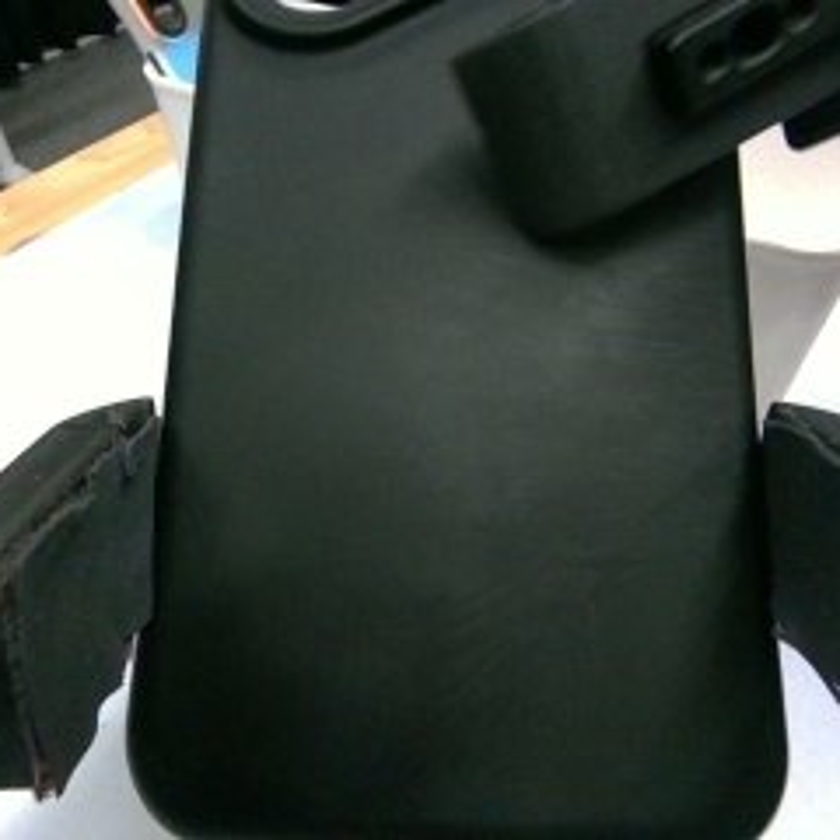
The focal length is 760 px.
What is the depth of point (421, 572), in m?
0.083
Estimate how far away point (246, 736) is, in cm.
8.1
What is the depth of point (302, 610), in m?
0.083
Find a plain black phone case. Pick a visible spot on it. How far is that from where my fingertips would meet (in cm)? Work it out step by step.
Where the fingertips would meet: pixel (450, 471), depth ≈ 11.4 cm
Plain black phone case: pixel (460, 652), depth ≈ 8.2 cm
Ahead = object depth − fingertip depth = 8.2 − 11.4 = -3.2 cm
Right of the fingertips ≈ -0.2 cm
Down from the fingertips ≈ 1.7 cm
Distance = √(ahead² + right² + down²) = √((-3.2)² + (-0.2)² + 1.7²) = 3.6 cm
